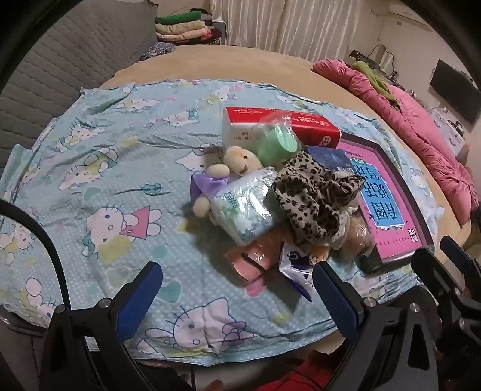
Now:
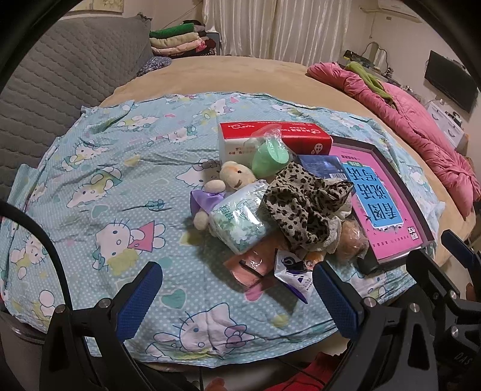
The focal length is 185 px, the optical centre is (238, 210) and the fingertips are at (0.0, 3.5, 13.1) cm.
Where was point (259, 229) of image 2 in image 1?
[265, 219]
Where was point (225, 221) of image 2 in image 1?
[230, 209]
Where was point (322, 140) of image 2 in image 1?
[330, 133]
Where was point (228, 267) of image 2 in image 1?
[228, 259]
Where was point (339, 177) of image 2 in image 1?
[347, 171]
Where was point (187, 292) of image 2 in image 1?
[182, 284]
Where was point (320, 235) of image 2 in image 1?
[329, 230]
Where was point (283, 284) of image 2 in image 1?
[287, 279]
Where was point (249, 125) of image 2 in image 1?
[256, 111]
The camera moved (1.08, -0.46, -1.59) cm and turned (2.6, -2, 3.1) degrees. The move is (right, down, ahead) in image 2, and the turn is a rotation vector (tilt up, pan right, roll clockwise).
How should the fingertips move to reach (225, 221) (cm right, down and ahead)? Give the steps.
Match in image 1: (230, 209)
Lens distortion: too large to triangulate
Estimated depth ~ 18.3 cm
Right of the camera = (x - centre x) * depth / focal length = (225 - 238) * 18.3 / 185 = -1.3 cm
Down from the camera = (y - centre y) * depth / focal length = (221 - 210) * 18.3 / 185 = 1.1 cm
From the fingertips = (right, down, depth) - fingertips = (-1.3, 1.1, 18.3) - (0.0, 3.5, 13.1) = (-1.3, -2.4, 5.2) cm
Would the fingertips close on that exact spot? no
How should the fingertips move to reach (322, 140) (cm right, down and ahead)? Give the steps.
Match in image 1: (330, 133)
Lens distortion: too large to triangulate
Estimated depth ~ 25.5 cm
Right of the camera ~ 13.2 cm
Down from the camera ~ -11.0 cm
From the fingertips = (right, down, depth) - fingertips = (13.2, -11.0, 25.5) - (0.0, 3.5, 13.1) = (13.2, -14.5, 12.4) cm
Would the fingertips close on that exact spot? no
